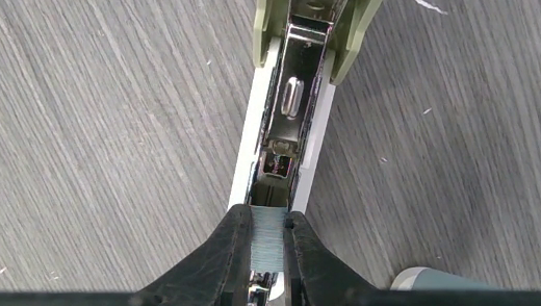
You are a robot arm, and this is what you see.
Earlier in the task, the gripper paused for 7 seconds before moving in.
Query: Which one's further back, the spot at pixel (499, 205) or the staple strip at (267, 244)?
Result: The spot at pixel (499, 205) is the more distant one.
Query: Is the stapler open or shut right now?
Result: It's open.
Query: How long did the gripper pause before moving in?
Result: 7 seconds
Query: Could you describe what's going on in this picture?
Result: A gripper is holding a pale, finely ribbed strip that looks like staples over a stapler with a shiny metal channel. The stapler lies on a grey, wood-grained surface. Part of a pale, rounded object peeks in at the lower right.
Query: am i right that the bench at (41, 71) is further from camera than the open stapler at (287, 123)
(yes/no)
Result: yes
Query: what is distance between the spot at pixel (526, 85) and the open stapler at (287, 123)
I need it in cm.
Result: The distance is about 9.6 centimeters.
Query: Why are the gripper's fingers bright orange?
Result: They aren't; they're dark, almost black.
Query: What's the straight distance from the staple strip at (267, 244) over to the bench at (41, 71) in cm?
Result: Close to 11.1 centimeters.
